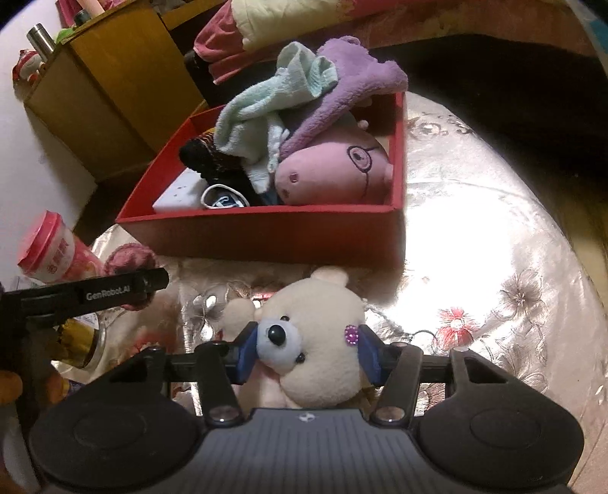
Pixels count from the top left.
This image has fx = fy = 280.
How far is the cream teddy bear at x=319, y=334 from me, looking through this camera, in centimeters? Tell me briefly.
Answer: Roughly 13.3 centimetres from the viewpoint.
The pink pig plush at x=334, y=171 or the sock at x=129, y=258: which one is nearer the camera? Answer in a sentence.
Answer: It's the pink pig plush.
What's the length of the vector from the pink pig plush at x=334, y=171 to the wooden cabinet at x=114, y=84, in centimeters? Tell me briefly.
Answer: approx 78.1 centimetres
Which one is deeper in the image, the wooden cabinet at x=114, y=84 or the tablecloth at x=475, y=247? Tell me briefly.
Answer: Probably the wooden cabinet.
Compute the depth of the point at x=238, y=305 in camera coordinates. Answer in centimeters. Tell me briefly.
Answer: Maybe 15.4 centimetres.
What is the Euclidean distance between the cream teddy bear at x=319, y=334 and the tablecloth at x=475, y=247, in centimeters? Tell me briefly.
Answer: Looks like 14.3 centimetres.
